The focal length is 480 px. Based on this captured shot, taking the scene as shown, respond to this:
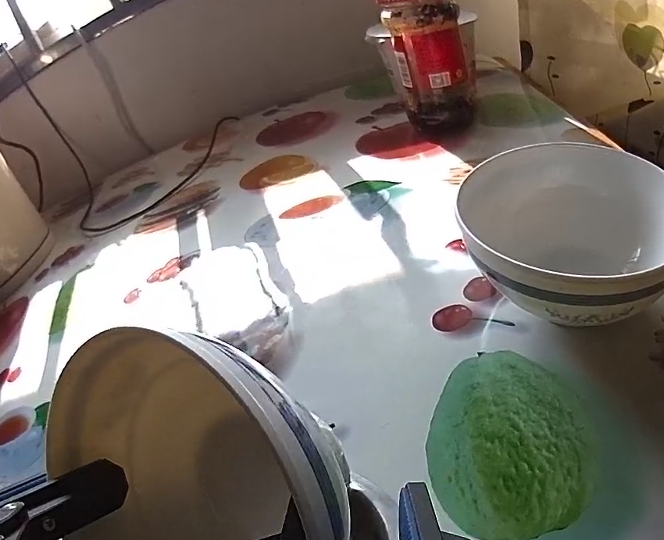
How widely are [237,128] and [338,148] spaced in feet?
0.67

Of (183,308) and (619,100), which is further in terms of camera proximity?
(619,100)

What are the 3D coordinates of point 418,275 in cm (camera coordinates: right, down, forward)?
(4.9, 0.3, 27.1)

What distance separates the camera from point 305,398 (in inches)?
8.94

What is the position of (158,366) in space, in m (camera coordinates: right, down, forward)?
(-0.055, 0.028, 0.141)

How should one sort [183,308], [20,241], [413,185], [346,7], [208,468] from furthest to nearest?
[346,7]
[20,241]
[413,185]
[183,308]
[208,468]

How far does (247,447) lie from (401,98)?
0.44m

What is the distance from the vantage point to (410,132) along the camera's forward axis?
0.43 meters

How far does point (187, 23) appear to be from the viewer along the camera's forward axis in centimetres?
55.6

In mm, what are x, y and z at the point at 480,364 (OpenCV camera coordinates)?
(69, 42, 211)

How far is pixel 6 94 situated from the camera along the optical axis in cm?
56.3

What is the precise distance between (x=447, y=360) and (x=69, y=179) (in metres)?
0.66

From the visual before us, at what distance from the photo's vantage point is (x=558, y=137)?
14.02 inches

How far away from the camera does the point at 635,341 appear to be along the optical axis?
19.2cm

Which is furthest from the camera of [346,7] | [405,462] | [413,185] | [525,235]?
[346,7]

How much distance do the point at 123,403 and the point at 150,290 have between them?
226mm

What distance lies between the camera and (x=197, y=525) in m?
0.14

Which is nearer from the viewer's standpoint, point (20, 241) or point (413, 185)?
point (413, 185)

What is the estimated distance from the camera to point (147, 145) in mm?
648

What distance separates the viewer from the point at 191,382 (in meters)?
0.14

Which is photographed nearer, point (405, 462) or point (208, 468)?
point (208, 468)

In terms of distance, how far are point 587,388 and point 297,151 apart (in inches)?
14.20

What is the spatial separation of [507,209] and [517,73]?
371mm
